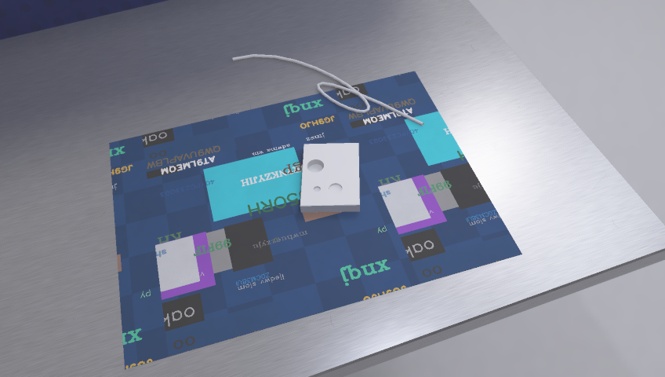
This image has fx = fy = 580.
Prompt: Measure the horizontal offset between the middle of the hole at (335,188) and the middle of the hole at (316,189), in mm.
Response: 22

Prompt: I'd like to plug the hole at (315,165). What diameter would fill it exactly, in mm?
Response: 21

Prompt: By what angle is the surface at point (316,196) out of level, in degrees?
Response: 0

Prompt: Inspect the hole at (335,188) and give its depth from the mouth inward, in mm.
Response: 3

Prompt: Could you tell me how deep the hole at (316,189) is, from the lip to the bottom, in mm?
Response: 3

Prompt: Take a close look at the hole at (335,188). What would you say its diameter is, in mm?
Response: 16

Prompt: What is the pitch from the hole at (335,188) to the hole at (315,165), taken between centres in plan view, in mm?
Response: 43

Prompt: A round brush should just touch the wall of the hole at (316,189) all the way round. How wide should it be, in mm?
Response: 9

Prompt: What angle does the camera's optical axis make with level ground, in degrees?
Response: 52

